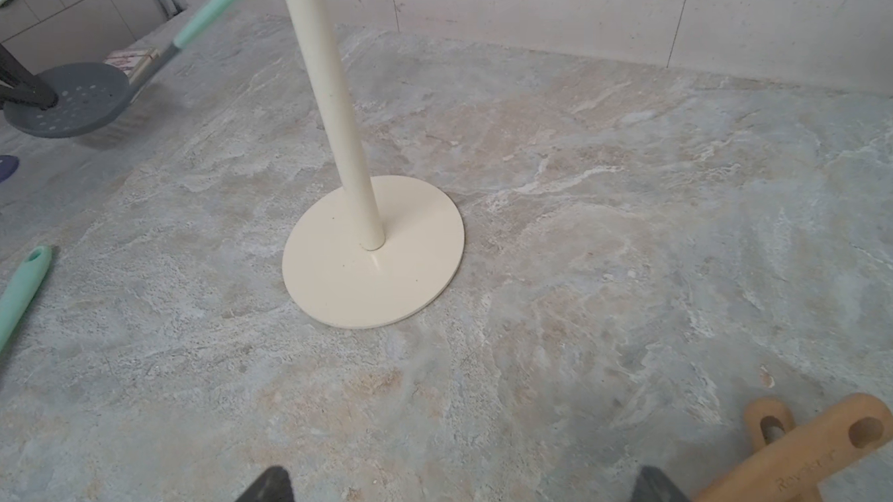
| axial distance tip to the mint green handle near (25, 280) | 23.7 centimetres. |
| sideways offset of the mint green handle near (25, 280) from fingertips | Left by 34.8 centimetres. |
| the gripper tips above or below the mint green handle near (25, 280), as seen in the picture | Below. |
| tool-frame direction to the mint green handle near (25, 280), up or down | Down. |
